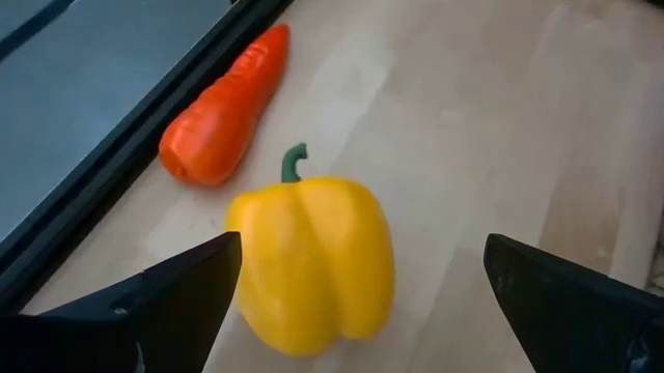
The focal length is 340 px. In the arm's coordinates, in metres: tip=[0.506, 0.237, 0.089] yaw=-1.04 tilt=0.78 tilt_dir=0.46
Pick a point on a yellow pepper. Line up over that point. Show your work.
Yellow pepper: pixel (311, 259)
Going straight down, the gripper lands at: (355, 265)
Gap right in the picture ≈ -0.017 m
Gap up in the picture ≈ 0.002 m
Picture right, in the arm's axes = (cos(yaw), sin(yaw)) = (cos(-1.04), sin(-1.04)) = (0.506, -0.862)
Picture up, in the arm's axes = (-sin(yaw), cos(yaw)) = (0.862, 0.506)
Move = gap right · picture right + gap up · picture up = -0.017 · (0.506, -0.862) + 0.002 · (0.862, 0.506) = (-0.007, 0.016) m
New position = tip + move = (0.506, 0.237) + (-0.007, 0.016) = (0.499, 0.253) m
Length of the move = √((-0.007)² + 0.016²) = 0.017 m
Lined up before the move (within 0.02 m)? 0.017 < 0.02, so yes
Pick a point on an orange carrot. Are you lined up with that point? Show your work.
Orange carrot: pixel (224, 114)
Going straight down, the gripper lands at: (355, 265)
Gap right in the picture ≈ -0.069 m
Gap up in the picture ≈ 0.089 m
Picture right, in the arm's axes = (cos(yaw), sin(yaw)) = (cos(-1.04), sin(-1.04)) = (0.506, -0.862)
Picture up, in the arm's axes = (-sin(yaw), cos(yaw)) = (0.862, 0.506)
Move = gap right · picture right + gap up · picture up = -0.069 · (0.506, -0.862) + 0.089 · (0.862, 0.506) = (0.042, 0.105) m
New position = tip + move = (0.506, 0.237) + (0.042, 0.105) = (0.548, 0.342) m
Length of the move = √(0.042² + 0.105²) = 0.113 m
Lined up (within 0.02 m)? 0.113 ≥ 0.02, so no
